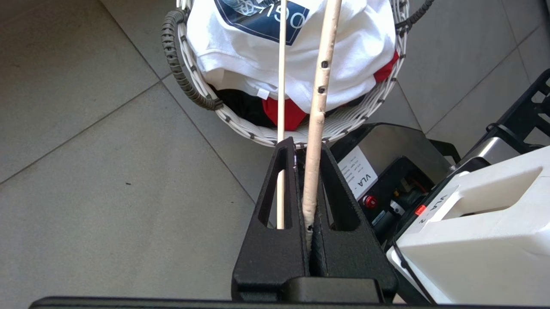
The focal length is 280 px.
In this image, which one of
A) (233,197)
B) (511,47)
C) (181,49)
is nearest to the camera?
(181,49)

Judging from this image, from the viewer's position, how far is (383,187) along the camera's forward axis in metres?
0.623

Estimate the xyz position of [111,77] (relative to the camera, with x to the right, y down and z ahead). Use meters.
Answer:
(-0.371, -0.180, 0.632)

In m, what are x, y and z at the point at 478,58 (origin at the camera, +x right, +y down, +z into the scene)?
(0.778, -0.379, 1.070)

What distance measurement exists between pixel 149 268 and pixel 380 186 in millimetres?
595

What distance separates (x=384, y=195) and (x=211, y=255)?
0.474 m

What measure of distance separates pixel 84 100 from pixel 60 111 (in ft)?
0.172

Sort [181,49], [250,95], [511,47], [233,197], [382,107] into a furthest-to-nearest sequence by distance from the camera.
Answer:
[511,47], [382,107], [233,197], [250,95], [181,49]

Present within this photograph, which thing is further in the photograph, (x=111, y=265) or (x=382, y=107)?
(x=382, y=107)

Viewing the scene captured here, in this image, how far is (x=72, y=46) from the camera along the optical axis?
59.9 cm

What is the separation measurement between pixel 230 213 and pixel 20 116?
50.5cm

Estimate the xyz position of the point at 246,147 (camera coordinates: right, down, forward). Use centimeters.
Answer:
(-7.9, -2.6, 76.3)

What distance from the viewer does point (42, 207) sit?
23.91 inches

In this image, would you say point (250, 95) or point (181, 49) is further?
point (250, 95)

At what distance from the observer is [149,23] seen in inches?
25.56

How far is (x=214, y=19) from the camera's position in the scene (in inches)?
13.21

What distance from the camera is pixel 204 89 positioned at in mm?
381

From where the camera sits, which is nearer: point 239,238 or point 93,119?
point 93,119

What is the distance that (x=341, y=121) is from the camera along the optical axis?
489 millimetres

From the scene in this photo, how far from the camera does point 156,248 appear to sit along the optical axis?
0.703 meters

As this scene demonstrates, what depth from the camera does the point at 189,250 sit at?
0.734m

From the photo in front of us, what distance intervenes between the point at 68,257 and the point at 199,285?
314 mm

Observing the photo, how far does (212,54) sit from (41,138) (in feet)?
1.609
